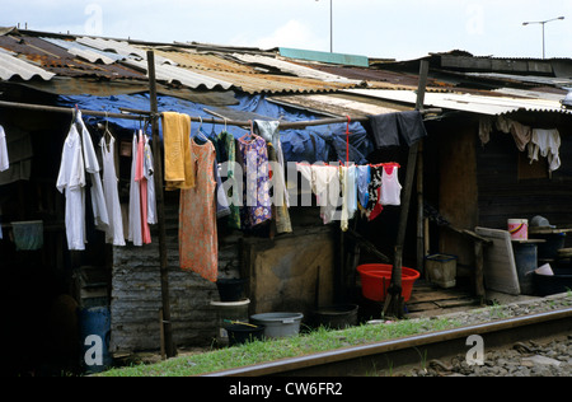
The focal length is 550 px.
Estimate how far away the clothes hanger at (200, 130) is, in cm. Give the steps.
Edges: (198, 117), (205, 142)
Real size ≈ 35.6 cm
Apparent size = sqrt((205 - 198)^2 + (142 - 117)^2) = 26 px
Depth = focal length * real size / apparent size = 550 * 35.6 / 26 = 753.1 cm
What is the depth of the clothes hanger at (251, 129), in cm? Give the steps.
Edges: (250, 119), (250, 140)
Real size ≈ 26.9 cm
Apparent size = 140 - 119 = 21 px
Depth = focal length * real size / apparent size = 550 * 26.9 / 21 = 704.5 cm
